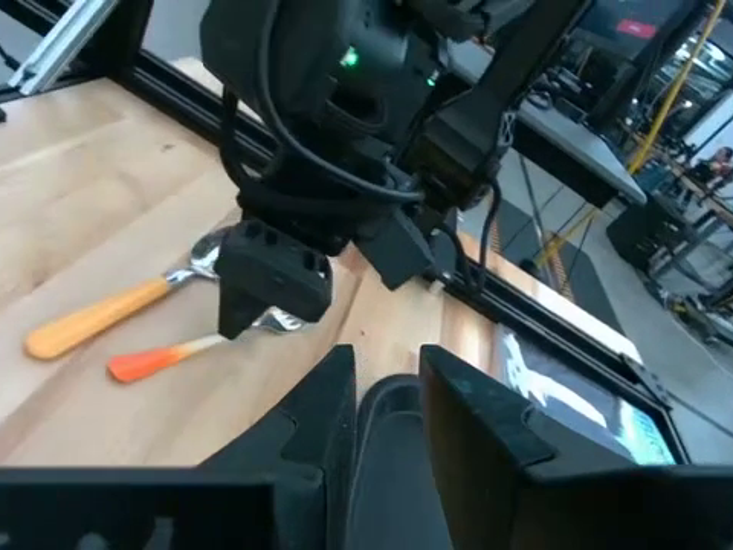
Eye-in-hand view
what depth is pixel 200,80 at
(in centimetres) Reply in plain English.
=> Maybe 59.9 centimetres.
what depth is pixel 417,54 at
(in centimetres) Reply in plain English.
=> Maybe 24.1 centimetres.
what depth is pixel 649,280 at
(in centimetres) Reply in plain English.
=> Maybe 410.3 centimetres.
what depth is pixel 410,321 at
(in centimetres) Reply in plain English.
=> Maybe 47.0 centimetres.
what depth is pixel 631,275 at
(in centimetres) Reply in plain English.
=> Maybe 410.2 centimetres.
what depth is pixel 607,391 at
(in centimetres) Reply in plain English.
=> Maybe 56.8 centimetres.
Quick one: depth of pixel 442,407, in centimetres? Reply in plain English.
=> Approximately 8.8 centimetres.
What's the length of the vector from pixel 200,80 to pixel 649,280, in centimetres? Reply in plain English.
=> Straight line: 433.0 centimetres.
